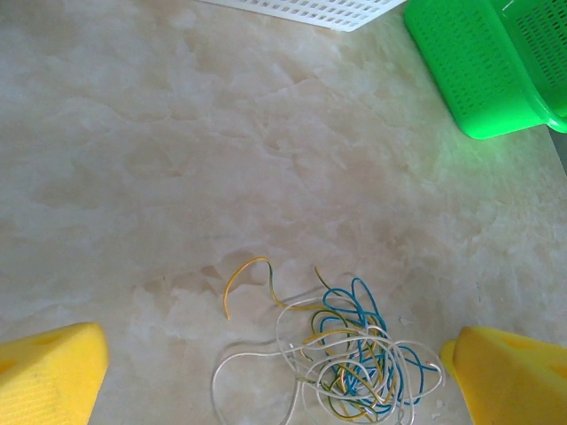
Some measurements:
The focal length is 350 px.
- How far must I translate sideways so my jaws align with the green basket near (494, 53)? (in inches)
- 8.5 in to the right
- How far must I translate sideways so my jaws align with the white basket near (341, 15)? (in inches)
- 2.3 in to the right
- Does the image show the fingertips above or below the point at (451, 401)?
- above
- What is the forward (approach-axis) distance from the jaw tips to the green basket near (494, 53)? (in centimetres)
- 31.7 cm
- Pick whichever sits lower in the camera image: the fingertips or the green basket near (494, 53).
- the fingertips
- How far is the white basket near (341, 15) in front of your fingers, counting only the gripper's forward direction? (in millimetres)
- 313 mm
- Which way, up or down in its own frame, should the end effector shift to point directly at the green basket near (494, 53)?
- up
